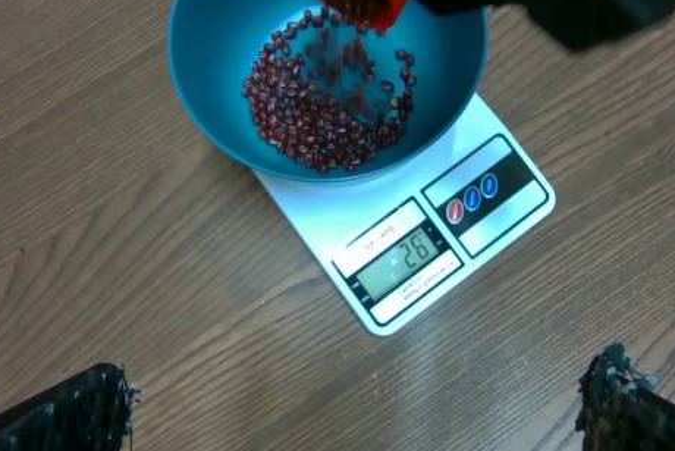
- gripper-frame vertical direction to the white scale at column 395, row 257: Down.
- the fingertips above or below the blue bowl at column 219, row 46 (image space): Below.
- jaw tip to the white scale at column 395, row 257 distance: 21 cm.
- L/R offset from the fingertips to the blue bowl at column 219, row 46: Left: 8 cm.
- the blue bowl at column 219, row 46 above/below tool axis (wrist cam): Up: 4 cm.
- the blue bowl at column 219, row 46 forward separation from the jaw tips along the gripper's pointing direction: 23 cm.
